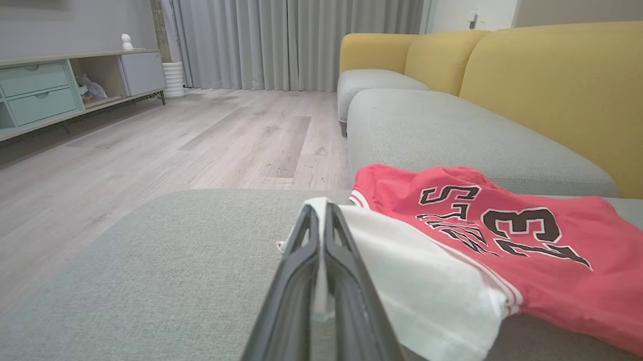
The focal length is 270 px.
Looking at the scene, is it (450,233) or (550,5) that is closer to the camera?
(450,233)

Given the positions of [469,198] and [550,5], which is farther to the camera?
[550,5]

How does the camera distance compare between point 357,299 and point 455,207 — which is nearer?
point 357,299

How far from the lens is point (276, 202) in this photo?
1.257 ft

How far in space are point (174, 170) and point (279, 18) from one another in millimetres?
2640

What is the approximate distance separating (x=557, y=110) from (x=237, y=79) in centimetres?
339.3

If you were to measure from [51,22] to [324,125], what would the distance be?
203.2 cm

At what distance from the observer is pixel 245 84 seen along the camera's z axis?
3500 millimetres

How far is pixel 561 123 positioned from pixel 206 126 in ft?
6.50

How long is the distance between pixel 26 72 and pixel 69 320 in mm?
1902

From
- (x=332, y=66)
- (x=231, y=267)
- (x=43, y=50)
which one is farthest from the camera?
(x=332, y=66)

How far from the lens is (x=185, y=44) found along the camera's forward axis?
3.31m

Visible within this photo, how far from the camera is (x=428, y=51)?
77.71 inches

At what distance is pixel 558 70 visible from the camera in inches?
32.61

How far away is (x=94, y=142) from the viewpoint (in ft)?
5.37

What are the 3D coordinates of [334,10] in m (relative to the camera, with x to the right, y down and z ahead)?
(0.144, -1.968, 3.142)

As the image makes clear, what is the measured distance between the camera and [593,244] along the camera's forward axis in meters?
0.26

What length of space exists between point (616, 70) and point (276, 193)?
2.904ft

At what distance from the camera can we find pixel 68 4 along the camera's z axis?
187.7cm

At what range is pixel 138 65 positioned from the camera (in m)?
2.17

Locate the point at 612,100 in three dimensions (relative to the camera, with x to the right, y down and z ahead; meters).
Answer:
(0.726, -0.199, 0.643)

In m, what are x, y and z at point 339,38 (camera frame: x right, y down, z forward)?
(0.209, -1.699, 3.268)

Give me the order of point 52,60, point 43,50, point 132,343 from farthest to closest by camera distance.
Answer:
point 43,50 → point 52,60 → point 132,343
